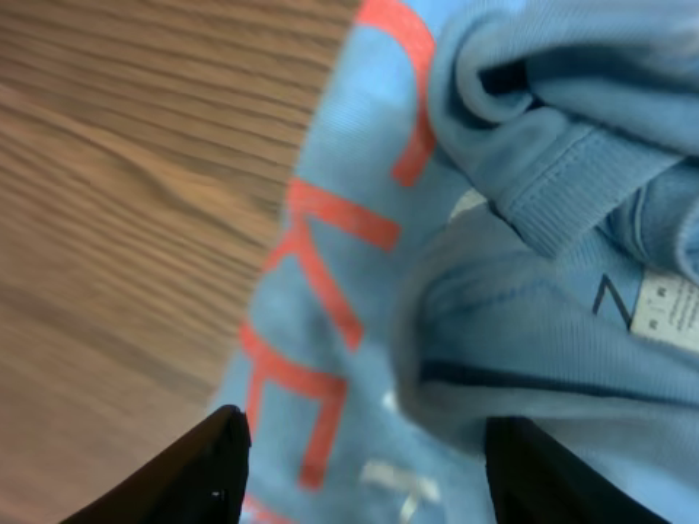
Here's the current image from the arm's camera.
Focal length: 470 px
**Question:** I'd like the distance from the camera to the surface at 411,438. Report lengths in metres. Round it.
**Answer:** 0.13

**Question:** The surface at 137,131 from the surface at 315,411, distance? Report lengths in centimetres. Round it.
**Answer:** 12

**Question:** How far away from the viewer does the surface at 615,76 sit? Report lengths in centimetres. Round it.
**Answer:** 9

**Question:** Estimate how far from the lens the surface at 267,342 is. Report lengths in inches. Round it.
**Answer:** 5

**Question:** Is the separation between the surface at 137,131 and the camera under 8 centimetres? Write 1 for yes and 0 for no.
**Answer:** 0

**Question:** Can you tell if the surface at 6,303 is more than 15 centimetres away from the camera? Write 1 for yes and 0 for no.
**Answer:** 1

